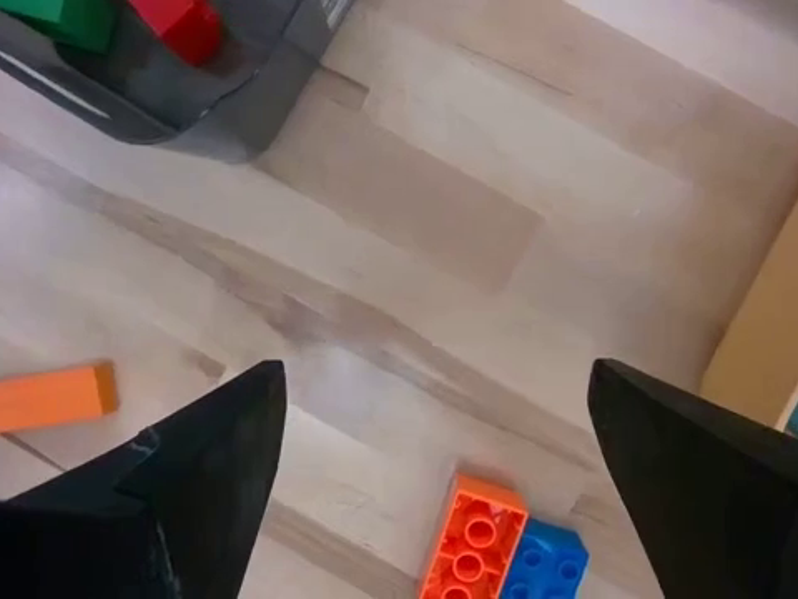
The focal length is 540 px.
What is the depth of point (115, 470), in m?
0.063
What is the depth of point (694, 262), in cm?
24.0
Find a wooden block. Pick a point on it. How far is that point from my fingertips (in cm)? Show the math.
Where the fingertips would meet: pixel (453, 390), depth ~ 10.9 cm
Wooden block: pixel (67, 396), depth ~ 24.9 cm
Forward = object depth - fingertip depth = 24.9 - 10.9 = 14.0 cm
Right of the fingertips ~ -16.5 cm
Down from the fingertips ~ 2.7 cm
Distance = sqrt(forward**2 + right**2 + down**2) = sqrt(14.0**2 + (-16.5)**2 + 2.7**2) = 21.8 cm
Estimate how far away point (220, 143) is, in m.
0.205
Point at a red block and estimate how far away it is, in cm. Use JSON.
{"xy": [193, 30], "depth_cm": 22.5}
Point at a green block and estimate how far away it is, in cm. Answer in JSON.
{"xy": [72, 32], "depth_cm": 22.4}
